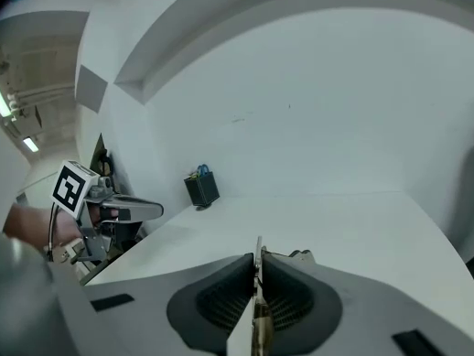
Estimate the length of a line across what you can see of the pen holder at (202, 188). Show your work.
True span ≈ 12.4 cm
Opposite edges: (190, 194), (216, 187)
Span in the image = √((216 - 190)² + (194 - 187)²) = 27 px
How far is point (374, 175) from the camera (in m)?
0.37
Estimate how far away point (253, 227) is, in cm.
38.4
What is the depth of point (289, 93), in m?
0.39
